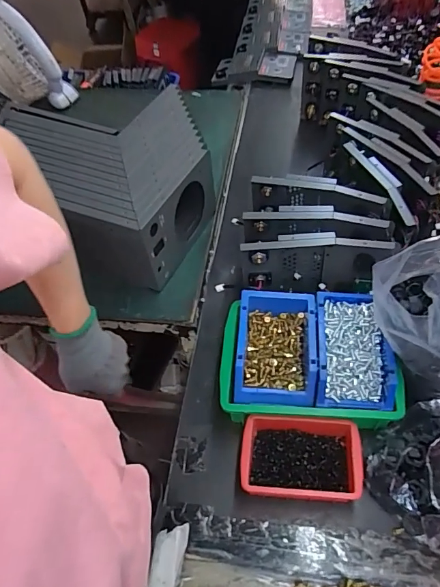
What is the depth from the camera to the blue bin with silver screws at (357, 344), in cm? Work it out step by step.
Edge pixels: (357, 293), (357, 409)
Real span across the line of sight ≈ 16.0 cm
Span in the image = 409 - 293 = 116 px
Focal length ≈ 410 px
Depth = focal length × real span / span in the image = 410 × 16.0 / 116 = 56.6 cm
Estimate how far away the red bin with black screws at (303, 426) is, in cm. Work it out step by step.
Edge pixels: (239, 455), (363, 462)
Real span across the line of sight ≈ 16.6 cm
Span in the image = √((363 - 239)² + (462 - 455)²) = 124 px
Depth = focal length × real span / span in the image = 410 × 16.6 / 124 = 54.9 cm
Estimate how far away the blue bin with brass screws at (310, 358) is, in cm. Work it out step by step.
Edge pixels: (275, 292), (275, 405)
Real span across the line of sight ≈ 15.7 cm
Span in the image = 405 - 292 = 113 px
Depth = focal length × real span / span in the image = 410 × 15.7 / 113 = 57.0 cm
